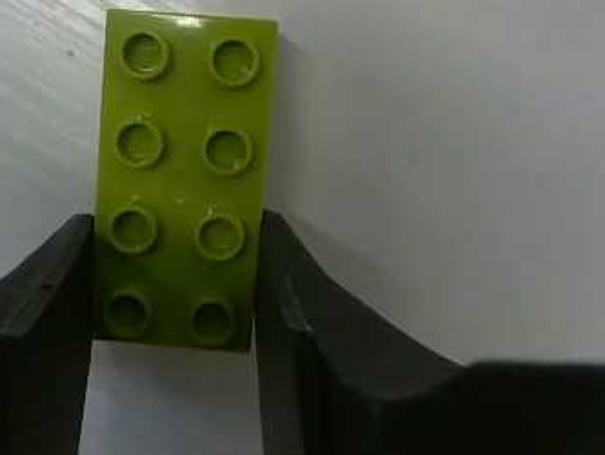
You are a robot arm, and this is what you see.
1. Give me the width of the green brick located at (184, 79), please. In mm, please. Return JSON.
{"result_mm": 31}
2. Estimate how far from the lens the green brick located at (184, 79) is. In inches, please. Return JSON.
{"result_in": 5.2}
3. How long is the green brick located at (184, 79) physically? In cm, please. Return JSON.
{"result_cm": 6.1}
